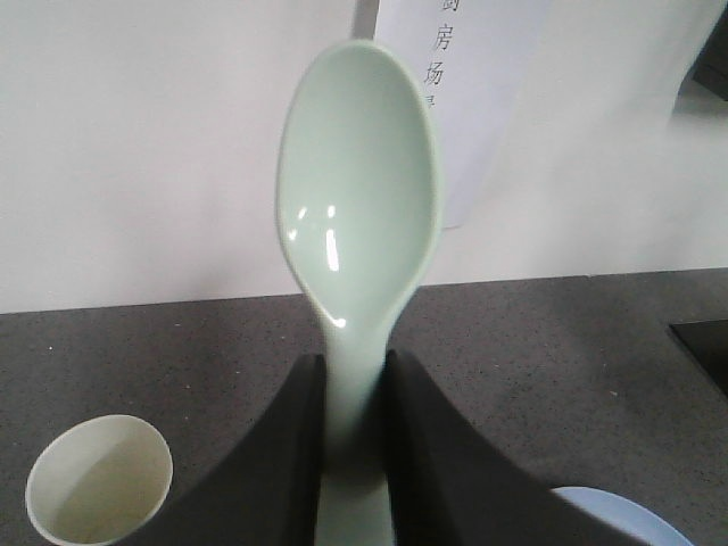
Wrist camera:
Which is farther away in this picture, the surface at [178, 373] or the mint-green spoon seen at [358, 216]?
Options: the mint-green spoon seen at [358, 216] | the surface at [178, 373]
the surface at [178, 373]

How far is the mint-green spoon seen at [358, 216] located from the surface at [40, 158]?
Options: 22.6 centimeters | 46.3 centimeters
46.3 centimeters

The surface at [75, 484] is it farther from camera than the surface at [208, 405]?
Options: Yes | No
No

